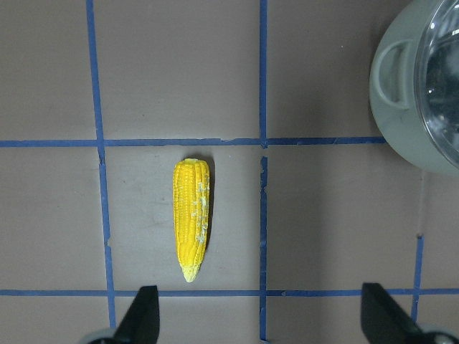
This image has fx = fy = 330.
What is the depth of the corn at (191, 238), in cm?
49.0
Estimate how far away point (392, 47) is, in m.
0.364
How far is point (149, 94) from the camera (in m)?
0.475
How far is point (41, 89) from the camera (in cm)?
47.5
